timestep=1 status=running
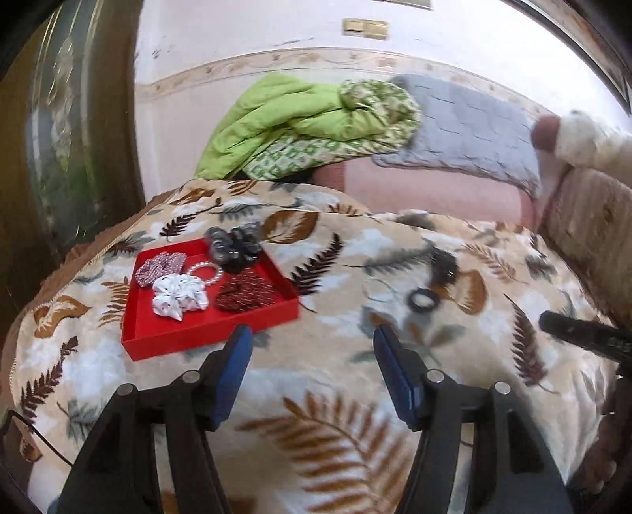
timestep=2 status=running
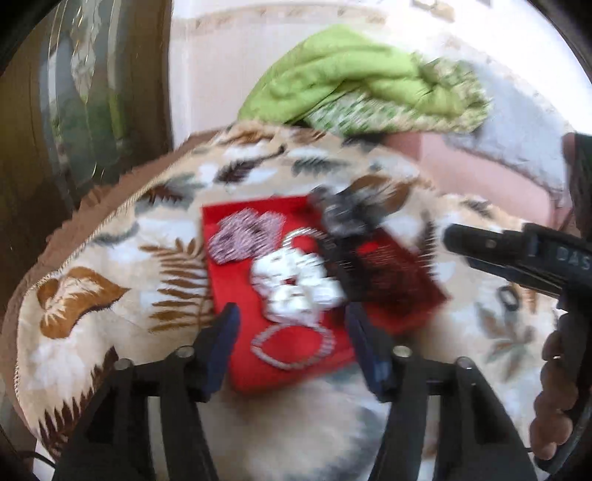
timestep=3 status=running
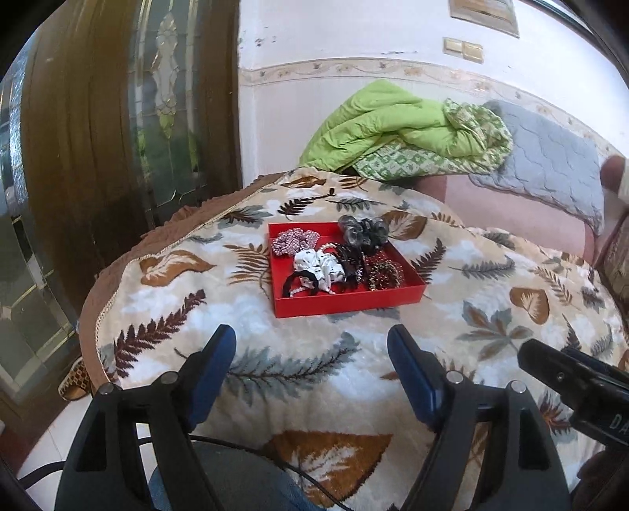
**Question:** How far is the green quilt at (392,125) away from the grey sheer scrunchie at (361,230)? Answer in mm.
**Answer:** Roughly 461mm.

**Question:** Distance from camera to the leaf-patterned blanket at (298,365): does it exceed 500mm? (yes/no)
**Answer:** No.

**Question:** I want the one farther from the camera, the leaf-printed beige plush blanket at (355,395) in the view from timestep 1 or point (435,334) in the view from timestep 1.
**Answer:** Point (435,334) in the view from timestep 1.

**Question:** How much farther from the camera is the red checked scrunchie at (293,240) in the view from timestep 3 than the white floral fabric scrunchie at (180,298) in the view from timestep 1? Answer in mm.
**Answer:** 177mm.

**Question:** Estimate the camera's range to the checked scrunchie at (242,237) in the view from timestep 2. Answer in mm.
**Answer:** Roughly 249mm.

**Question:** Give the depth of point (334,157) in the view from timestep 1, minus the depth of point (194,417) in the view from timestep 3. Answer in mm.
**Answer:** 573mm.

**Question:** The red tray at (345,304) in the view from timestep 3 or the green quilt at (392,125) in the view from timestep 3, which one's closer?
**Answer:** The red tray.

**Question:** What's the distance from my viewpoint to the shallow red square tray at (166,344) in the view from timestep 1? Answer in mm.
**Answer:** Roughly 236mm.

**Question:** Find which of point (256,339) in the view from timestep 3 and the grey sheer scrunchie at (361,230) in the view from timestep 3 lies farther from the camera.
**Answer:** The grey sheer scrunchie at (361,230) in the view from timestep 3.

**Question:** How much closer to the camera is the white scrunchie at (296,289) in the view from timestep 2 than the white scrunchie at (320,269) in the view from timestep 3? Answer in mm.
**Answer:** 172mm.

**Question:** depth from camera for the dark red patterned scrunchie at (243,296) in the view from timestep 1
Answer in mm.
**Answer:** Roughly 308mm.

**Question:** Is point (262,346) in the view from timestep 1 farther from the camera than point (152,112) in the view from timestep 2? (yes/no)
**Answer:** No.

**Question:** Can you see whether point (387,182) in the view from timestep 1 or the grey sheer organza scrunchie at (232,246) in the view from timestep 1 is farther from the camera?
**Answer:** Point (387,182) in the view from timestep 1.

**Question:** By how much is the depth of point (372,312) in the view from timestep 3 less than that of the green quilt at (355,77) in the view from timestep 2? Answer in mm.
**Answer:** 133mm.

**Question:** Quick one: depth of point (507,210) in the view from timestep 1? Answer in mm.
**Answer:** Roughly 596mm.

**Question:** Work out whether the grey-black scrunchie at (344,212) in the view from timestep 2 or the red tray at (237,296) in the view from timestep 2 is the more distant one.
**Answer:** The grey-black scrunchie.

